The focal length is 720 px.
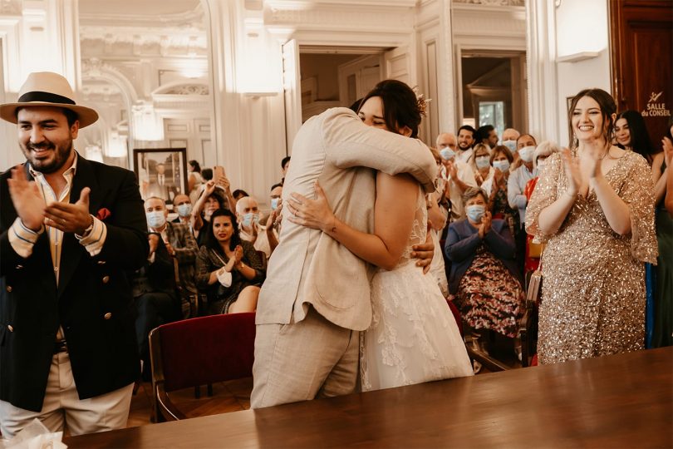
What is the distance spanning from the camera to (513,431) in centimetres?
145

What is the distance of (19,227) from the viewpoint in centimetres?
182

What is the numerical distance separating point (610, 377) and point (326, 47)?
7307mm

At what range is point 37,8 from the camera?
23.6 feet

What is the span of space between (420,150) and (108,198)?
35.7 inches

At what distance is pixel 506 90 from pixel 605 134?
5.36 metres

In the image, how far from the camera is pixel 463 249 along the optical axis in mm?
4875

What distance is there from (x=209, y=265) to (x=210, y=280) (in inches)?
4.5

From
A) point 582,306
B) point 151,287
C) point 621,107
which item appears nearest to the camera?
point 582,306

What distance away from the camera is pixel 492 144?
299 inches

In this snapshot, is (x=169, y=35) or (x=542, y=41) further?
(x=169, y=35)

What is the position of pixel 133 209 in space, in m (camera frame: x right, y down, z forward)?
(-0.59, -0.04, 2.09)

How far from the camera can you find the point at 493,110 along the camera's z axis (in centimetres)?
816

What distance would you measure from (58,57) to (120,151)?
219 centimetres

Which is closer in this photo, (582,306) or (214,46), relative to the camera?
(582,306)

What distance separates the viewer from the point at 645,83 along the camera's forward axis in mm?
6762

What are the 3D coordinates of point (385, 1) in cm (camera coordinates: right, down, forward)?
(60, -269, 862)

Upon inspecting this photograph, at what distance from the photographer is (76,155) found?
6.77 ft

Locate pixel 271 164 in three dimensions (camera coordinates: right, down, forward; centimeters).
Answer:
(-75, -69, 819)

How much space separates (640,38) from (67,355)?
6.36 m

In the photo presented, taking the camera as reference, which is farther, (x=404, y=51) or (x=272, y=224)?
(x=404, y=51)

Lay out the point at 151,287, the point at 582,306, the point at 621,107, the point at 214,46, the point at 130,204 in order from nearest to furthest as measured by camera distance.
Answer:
the point at 130,204 → the point at 582,306 → the point at 151,287 → the point at 621,107 → the point at 214,46

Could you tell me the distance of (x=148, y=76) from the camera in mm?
9148
